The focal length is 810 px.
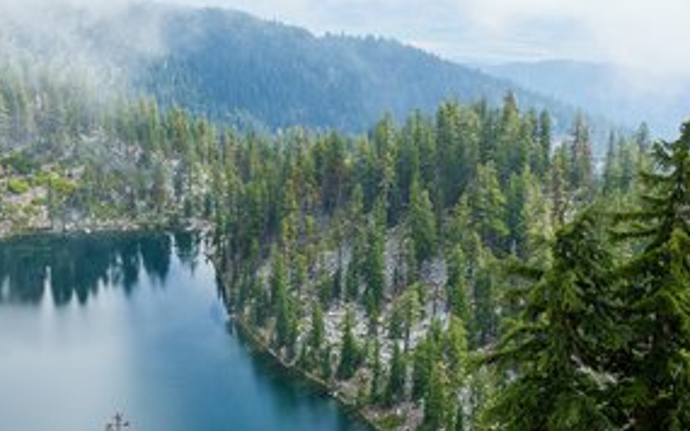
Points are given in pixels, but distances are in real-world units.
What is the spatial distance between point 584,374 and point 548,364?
74cm

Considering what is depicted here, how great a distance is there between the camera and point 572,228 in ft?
56.9

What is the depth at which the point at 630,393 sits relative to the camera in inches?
693

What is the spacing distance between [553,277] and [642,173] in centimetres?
260

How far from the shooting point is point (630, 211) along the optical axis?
18.0 m

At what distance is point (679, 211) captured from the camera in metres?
17.9

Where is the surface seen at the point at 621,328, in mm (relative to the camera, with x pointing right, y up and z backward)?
(5440, -2324, -17525)

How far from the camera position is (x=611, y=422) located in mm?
17666

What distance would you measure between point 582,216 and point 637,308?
86.9 inches

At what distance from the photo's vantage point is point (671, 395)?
58.5 ft

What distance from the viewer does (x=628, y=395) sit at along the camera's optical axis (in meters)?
17.6

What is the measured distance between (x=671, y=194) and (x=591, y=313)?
288 cm

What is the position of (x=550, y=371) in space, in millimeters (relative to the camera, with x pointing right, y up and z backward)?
(4045, -3198, -17230)

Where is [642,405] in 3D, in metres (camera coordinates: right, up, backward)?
(6.00, -3.97, -17.86)

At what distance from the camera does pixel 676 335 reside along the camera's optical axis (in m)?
17.9

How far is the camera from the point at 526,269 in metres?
18.2
